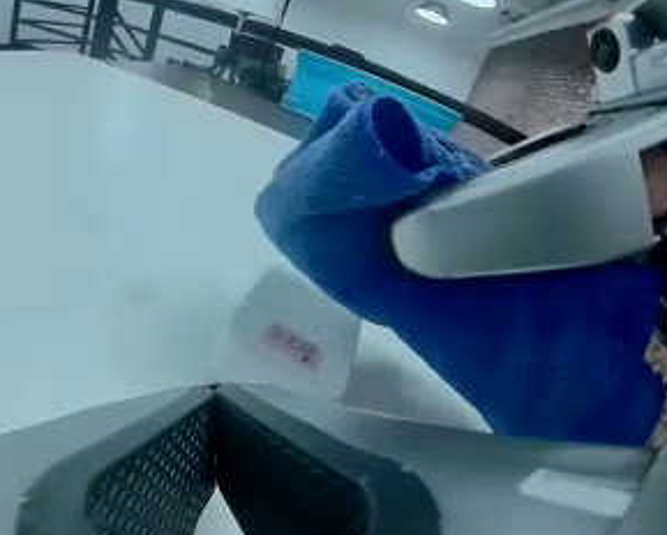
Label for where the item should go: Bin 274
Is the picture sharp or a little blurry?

A little blurry.

The spot at (476, 296) — depth?

0.11 metres

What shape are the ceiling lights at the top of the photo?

The ceiling lights look round.

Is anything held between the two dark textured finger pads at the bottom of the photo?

No, the pads meet at their tips and nothing can be seen held between them.

I want to know how far the point at (275, 61) is from the spot at (476, 296).

1.14 metres

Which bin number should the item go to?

The item should go to bin 274.

